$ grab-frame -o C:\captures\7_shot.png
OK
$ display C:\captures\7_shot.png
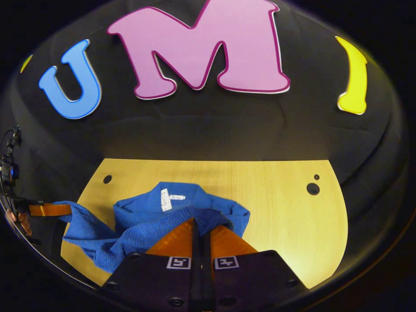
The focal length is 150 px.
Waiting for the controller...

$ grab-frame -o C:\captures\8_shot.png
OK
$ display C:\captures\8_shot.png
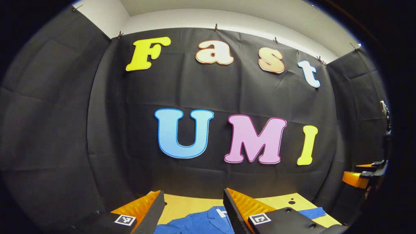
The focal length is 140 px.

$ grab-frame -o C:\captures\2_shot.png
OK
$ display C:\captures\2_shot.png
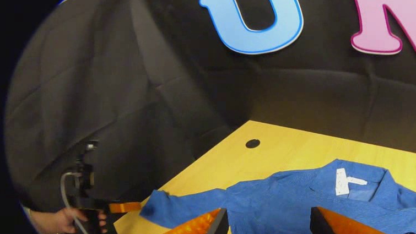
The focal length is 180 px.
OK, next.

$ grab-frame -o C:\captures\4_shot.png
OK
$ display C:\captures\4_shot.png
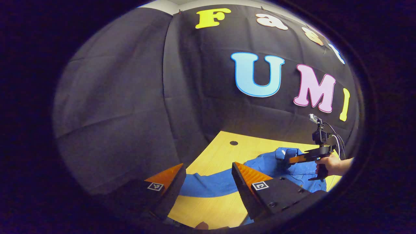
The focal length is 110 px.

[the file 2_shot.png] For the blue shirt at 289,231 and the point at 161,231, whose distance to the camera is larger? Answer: The point at 161,231.
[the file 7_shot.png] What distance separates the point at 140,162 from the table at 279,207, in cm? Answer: 61.0 centimetres.
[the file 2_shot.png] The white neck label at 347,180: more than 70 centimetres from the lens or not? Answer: No.
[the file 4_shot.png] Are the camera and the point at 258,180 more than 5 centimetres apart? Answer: Yes.
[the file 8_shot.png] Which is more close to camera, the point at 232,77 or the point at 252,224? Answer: The point at 252,224.
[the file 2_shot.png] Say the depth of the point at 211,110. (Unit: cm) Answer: 91.2 centimetres.
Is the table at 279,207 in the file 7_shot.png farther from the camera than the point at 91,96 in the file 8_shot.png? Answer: No.
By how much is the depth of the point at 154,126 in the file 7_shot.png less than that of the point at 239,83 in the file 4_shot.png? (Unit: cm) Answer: 14.5 centimetres.
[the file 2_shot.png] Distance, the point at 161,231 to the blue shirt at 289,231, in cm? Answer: 36.2 centimetres.
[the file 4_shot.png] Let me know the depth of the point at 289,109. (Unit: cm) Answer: 49.8 centimetres.
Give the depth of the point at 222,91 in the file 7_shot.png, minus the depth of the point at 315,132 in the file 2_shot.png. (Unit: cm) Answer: -25.4 centimetres.
